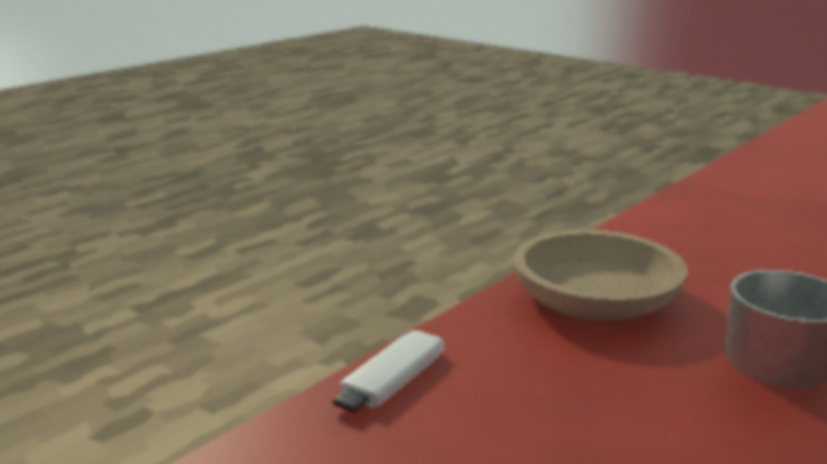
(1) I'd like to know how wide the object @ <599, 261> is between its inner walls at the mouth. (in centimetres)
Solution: 5.2
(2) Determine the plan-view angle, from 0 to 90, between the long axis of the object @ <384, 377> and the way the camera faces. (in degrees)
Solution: 33
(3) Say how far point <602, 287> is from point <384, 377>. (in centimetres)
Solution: 10.0
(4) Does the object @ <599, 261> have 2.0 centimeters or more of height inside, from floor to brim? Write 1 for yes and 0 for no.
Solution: 0
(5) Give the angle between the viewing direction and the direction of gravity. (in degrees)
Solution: 68
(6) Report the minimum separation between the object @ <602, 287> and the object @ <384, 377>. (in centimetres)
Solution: 4.1
